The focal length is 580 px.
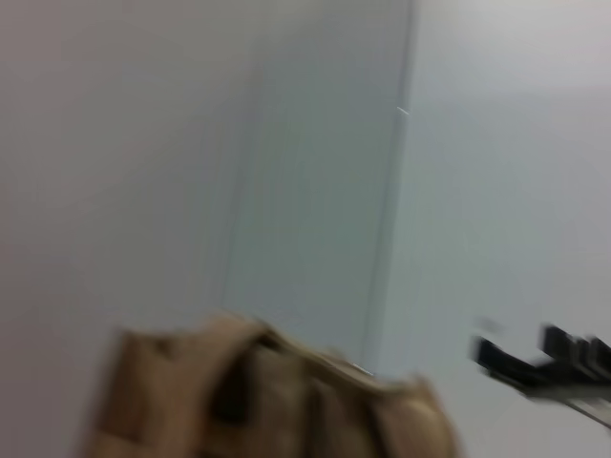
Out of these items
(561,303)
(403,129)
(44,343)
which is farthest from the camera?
(403,129)

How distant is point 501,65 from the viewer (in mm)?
878

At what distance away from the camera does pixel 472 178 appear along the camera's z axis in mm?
854

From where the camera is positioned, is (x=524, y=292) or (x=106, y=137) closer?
(x=106, y=137)

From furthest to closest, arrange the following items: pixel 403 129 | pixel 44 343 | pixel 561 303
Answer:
pixel 403 129 → pixel 561 303 → pixel 44 343

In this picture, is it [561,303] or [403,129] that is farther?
[403,129]

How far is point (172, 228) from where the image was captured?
0.59 meters

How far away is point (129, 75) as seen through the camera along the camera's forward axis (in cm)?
54.1

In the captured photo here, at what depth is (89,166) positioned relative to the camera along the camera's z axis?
0.51m

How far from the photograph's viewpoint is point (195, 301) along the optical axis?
61.2 centimetres

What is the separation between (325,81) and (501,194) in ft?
0.97

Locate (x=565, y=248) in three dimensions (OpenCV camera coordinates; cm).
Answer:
(35.0, 2.2, 77.1)

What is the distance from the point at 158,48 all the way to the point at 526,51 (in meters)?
0.56

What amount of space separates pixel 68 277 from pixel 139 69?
20.5 centimetres

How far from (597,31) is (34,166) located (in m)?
0.76

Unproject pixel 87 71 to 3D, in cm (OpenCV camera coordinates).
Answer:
(-18.3, -13.9, 50.7)

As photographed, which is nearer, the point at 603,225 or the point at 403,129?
the point at 603,225

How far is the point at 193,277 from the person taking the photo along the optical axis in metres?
0.61

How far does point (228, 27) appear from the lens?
0.65 meters

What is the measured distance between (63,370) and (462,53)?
73.3 cm

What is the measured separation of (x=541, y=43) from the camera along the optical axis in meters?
0.86

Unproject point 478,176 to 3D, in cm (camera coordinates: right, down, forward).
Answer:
(26.1, -8.0, 85.0)

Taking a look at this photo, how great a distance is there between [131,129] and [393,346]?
1.625 feet
